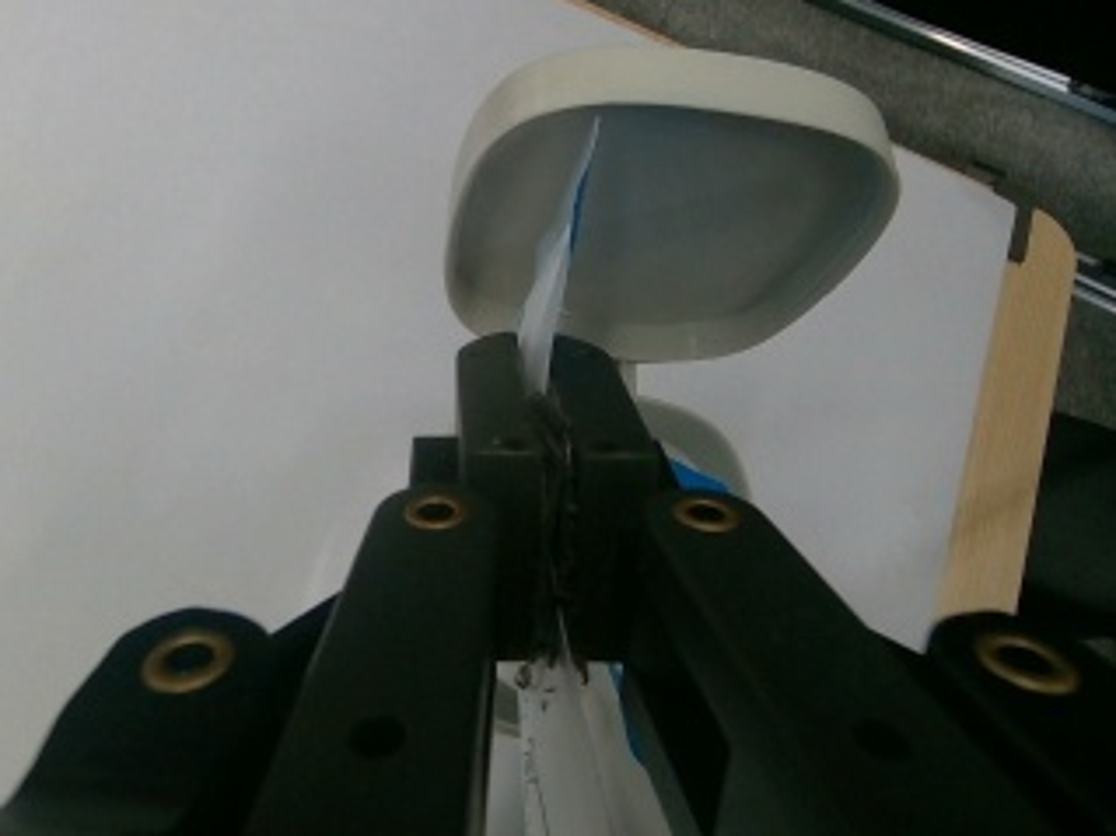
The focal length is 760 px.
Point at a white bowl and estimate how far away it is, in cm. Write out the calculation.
Position in the image: (680, 190)
Opposite edges: (453, 182), (884, 230)
Size in pixels = √((884 − 453)² + (230 − 182)²) = 434 px
Physical size ≈ 7.3 cm
Distance from the camera = focal length × physical size / size in pixels = 760 × 7.3 / 434 = 12.8 cm
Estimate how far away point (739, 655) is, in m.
0.061
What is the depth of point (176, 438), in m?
0.263
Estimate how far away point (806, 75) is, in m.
0.109
